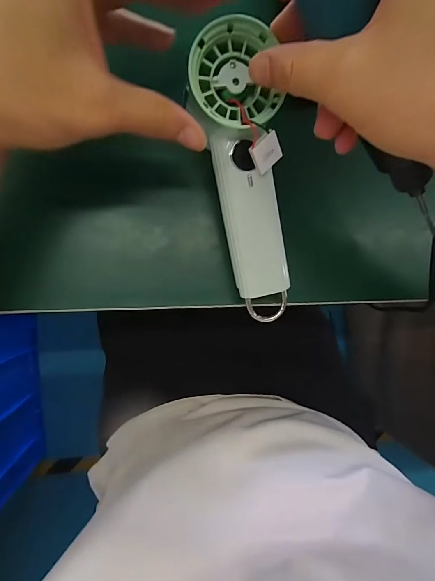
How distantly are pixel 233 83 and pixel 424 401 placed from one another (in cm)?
85.2

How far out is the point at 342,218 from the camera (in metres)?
0.317

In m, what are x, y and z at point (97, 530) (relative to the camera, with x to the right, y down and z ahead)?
(-0.084, 0.166, 0.219)

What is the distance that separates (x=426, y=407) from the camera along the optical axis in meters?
0.766

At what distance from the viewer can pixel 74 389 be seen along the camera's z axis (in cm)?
100.8

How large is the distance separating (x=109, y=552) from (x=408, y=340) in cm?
79.8

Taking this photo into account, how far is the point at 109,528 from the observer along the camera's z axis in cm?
21.8

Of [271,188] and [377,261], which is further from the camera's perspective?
[377,261]

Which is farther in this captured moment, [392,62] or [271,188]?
[271,188]

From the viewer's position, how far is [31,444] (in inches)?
32.92

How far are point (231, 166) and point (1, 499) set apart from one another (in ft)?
3.017

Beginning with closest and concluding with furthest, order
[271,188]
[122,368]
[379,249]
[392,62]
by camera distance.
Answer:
[392,62]
[271,188]
[379,249]
[122,368]

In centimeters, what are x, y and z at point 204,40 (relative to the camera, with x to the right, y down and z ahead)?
(-0.8, -15.0, 19.0)

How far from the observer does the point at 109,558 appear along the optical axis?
0.205 m

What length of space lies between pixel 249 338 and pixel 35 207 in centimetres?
42.8

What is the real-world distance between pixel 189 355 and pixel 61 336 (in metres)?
0.580

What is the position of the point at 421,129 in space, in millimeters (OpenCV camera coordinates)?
(84, -66, 130)

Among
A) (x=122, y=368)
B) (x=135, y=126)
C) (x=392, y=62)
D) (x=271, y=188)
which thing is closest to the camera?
(x=392, y=62)

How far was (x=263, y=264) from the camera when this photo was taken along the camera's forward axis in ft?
0.783

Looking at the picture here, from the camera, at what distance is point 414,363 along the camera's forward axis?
78.2 cm

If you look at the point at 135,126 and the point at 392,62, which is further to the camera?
the point at 135,126

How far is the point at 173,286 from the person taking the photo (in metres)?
0.277

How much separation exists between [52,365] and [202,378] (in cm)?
61.6
